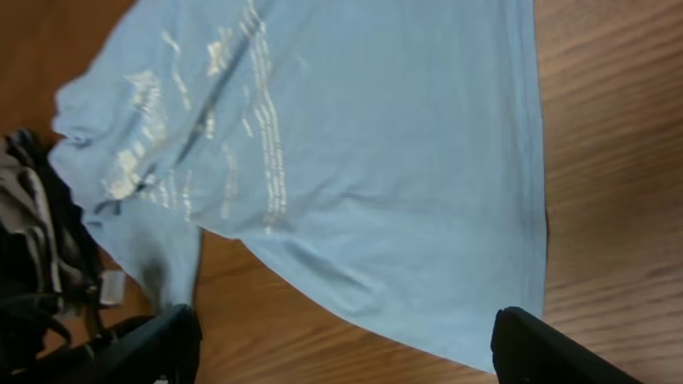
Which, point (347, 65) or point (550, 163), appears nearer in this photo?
point (550, 163)

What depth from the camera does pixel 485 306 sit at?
33.7 centimetres

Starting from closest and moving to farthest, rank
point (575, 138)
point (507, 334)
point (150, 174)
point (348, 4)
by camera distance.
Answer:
point (507, 334) → point (575, 138) → point (348, 4) → point (150, 174)

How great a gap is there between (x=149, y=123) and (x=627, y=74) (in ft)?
1.621

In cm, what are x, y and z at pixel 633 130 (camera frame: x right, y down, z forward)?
(19.2, -4.0, 25.7)

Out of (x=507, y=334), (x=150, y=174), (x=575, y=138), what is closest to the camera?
(x=507, y=334)

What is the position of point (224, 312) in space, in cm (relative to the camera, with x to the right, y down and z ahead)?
(-15.0, 15.4, 51.5)

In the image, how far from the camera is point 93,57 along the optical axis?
52.6 centimetres

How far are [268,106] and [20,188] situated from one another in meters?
0.433

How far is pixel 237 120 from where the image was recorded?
0.426 meters

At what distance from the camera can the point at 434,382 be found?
1.251 feet

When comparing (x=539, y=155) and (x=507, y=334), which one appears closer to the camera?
(x=507, y=334)

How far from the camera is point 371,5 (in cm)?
32.4

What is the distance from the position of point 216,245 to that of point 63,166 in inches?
10.87

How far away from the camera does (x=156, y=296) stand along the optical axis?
567 millimetres

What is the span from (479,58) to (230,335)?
1.441 feet

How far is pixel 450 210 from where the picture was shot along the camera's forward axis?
0.332m

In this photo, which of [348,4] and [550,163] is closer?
[550,163]

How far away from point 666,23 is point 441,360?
310mm

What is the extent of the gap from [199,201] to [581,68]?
414mm

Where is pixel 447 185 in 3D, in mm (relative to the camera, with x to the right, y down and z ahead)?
(88, -5, 329)

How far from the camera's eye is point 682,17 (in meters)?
0.232

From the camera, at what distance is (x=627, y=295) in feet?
0.926
